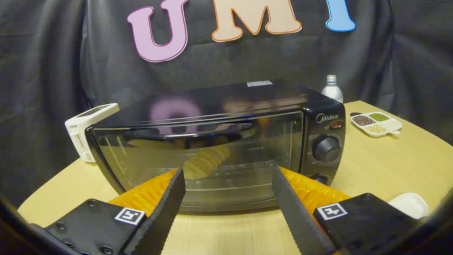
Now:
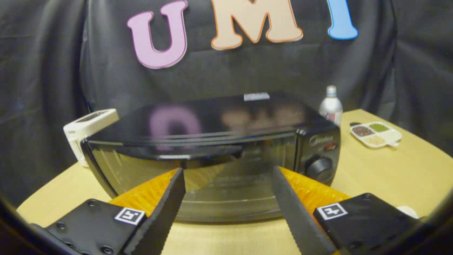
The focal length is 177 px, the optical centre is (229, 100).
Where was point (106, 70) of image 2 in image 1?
[107, 66]
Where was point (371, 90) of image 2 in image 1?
[370, 81]
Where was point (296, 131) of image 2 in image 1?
[302, 109]
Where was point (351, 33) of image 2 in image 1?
[349, 25]
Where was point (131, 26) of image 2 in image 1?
[131, 21]
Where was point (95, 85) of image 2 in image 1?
[96, 81]
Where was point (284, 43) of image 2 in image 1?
[283, 35]
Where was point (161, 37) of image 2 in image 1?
[161, 31]
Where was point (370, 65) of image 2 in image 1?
[368, 57]
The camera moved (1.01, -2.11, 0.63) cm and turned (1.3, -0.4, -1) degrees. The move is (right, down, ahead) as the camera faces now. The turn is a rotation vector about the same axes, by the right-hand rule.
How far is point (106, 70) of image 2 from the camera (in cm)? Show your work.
In image 1: (107, 66)
Lens distortion: too large to triangulate
Depth by eye ≈ 72.2 cm
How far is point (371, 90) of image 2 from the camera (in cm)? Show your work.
In image 1: (370, 81)
Lens distortion: too large to triangulate
Depth by eye ≈ 63.6 cm
